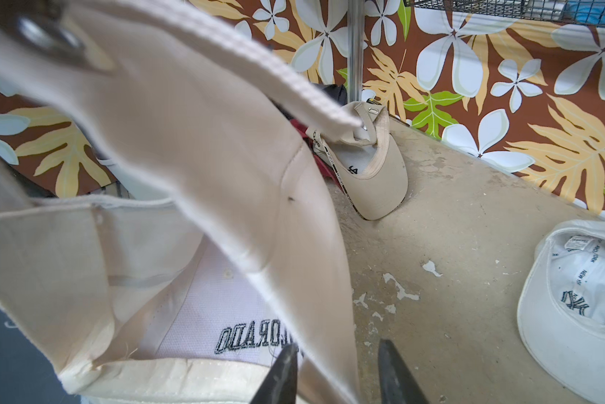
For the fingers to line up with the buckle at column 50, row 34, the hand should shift 0.056 meters left.
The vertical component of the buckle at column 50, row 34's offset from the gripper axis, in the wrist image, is 0.096 meters up.
